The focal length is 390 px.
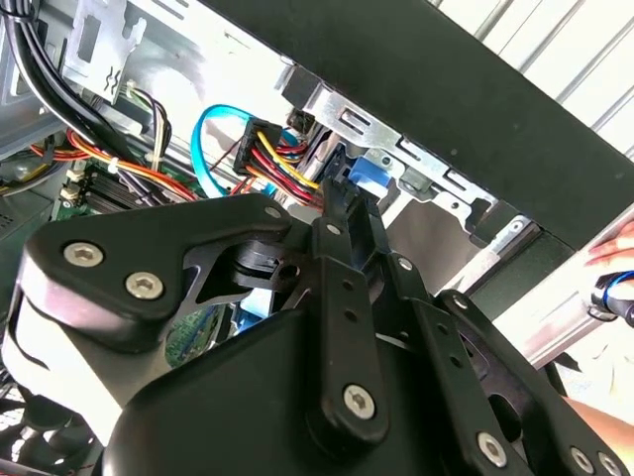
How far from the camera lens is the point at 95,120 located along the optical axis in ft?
0.701

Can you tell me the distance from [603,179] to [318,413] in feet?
0.444

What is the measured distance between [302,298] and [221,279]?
0.029 m

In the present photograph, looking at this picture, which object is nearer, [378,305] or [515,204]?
[378,305]

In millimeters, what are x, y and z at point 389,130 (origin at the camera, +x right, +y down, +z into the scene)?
(26, -37, 137)

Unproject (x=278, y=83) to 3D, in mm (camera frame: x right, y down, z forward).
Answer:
(-13, -52, 133)

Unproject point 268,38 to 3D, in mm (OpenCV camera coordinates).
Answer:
(-15, -61, 120)

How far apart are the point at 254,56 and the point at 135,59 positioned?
0.211 metres

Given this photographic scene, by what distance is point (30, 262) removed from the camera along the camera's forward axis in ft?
0.215

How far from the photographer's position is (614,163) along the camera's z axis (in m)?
0.134

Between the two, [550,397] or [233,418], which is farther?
[550,397]

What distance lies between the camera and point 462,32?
116 mm

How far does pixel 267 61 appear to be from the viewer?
0.419 feet

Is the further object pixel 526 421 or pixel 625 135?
pixel 625 135

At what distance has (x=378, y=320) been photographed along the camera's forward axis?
11.5 centimetres

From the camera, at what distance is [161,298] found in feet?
0.228

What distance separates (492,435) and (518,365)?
40 mm

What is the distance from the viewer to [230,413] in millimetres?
61

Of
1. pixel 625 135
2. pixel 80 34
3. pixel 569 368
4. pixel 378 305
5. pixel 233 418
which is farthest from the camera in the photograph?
pixel 569 368

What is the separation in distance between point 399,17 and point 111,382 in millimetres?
118

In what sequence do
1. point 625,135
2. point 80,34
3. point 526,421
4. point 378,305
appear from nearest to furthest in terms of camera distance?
point 526,421, point 378,305, point 80,34, point 625,135

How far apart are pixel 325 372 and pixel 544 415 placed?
0.189 feet

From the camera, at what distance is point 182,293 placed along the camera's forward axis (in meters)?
0.074
